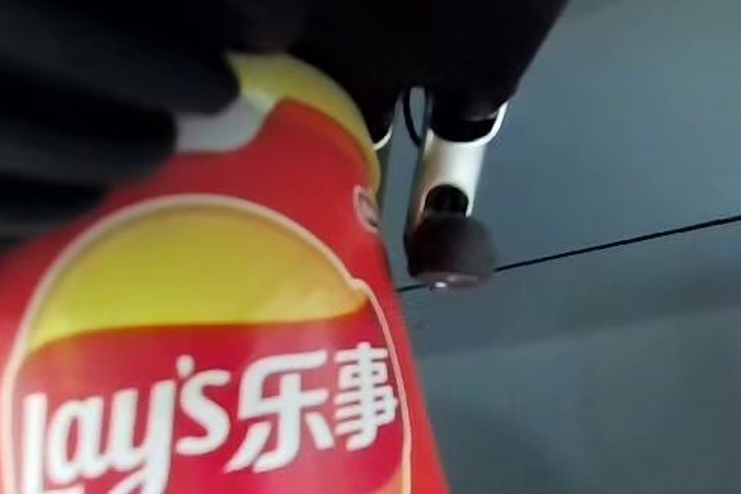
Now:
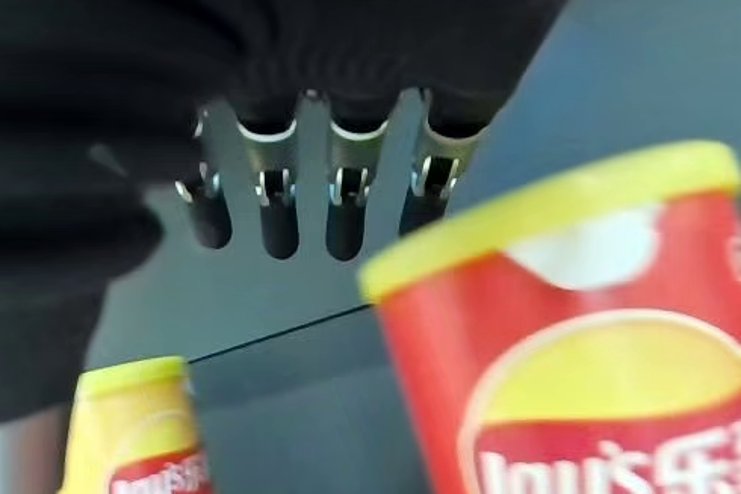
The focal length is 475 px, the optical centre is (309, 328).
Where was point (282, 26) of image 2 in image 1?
on the gripper
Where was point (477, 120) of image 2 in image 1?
on the gripper
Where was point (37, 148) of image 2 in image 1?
on the gripper
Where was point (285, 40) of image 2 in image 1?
on the gripper
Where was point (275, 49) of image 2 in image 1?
on the gripper
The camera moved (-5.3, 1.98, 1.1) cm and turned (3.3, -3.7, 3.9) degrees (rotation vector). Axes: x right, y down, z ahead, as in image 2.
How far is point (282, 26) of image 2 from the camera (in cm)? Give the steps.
Same point in image 1: it moves with the camera, so can't triangulate
Depth: about 5.8 cm
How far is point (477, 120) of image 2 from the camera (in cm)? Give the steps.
Same point in image 1: it moves with the camera, so can't triangulate
Depth: about 10.4 cm
